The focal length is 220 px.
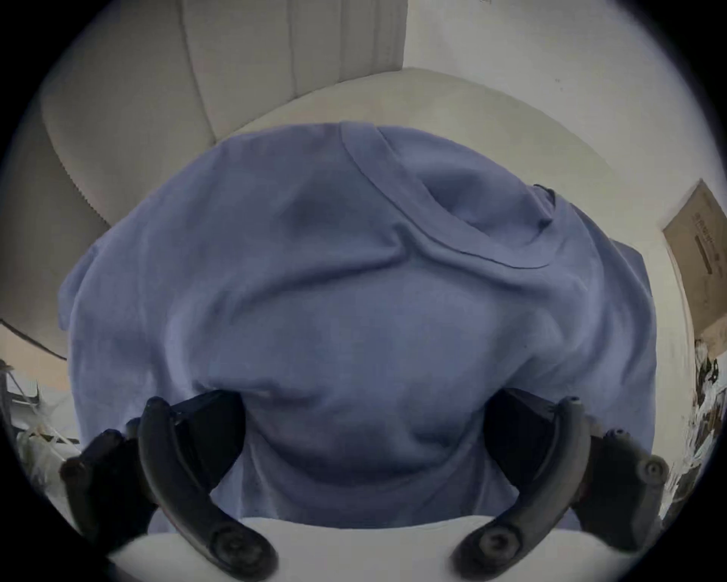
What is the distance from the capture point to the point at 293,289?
0.264 ft

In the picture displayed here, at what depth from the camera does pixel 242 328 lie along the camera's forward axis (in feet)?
0.249

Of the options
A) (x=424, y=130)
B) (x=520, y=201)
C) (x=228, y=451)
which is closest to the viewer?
(x=228, y=451)

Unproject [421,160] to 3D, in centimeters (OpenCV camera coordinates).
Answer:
(2.8, -6.4, 9.0)

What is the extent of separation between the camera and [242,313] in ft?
0.254

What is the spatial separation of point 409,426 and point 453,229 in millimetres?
80

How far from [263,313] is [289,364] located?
2.2 centimetres

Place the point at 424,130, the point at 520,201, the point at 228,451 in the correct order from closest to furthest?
the point at 228,451 < the point at 520,201 < the point at 424,130

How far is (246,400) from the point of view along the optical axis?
7.3cm

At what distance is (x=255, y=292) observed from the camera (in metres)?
0.078

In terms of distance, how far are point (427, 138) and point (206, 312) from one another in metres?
0.137

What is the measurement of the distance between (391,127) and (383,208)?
5.6 cm

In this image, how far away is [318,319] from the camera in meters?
0.077

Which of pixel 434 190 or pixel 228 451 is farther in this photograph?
pixel 434 190

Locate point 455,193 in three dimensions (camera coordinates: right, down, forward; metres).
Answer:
(0.044, -0.048, 0.090)

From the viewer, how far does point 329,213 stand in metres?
0.087

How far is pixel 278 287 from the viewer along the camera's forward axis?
8.0cm

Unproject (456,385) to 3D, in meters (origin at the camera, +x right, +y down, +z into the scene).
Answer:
(0.034, 0.034, 0.069)

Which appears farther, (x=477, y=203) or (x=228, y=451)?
(x=477, y=203)

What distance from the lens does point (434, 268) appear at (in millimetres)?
82

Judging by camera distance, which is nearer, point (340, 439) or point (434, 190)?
point (340, 439)

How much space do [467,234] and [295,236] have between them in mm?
73

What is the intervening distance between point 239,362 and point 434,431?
79 millimetres
